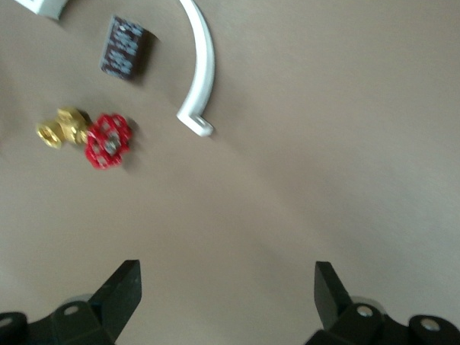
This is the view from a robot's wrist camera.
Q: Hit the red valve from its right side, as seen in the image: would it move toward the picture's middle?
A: No
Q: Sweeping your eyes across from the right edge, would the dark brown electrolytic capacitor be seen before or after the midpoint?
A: After
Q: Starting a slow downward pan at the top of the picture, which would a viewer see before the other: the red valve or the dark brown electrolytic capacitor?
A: The dark brown electrolytic capacitor
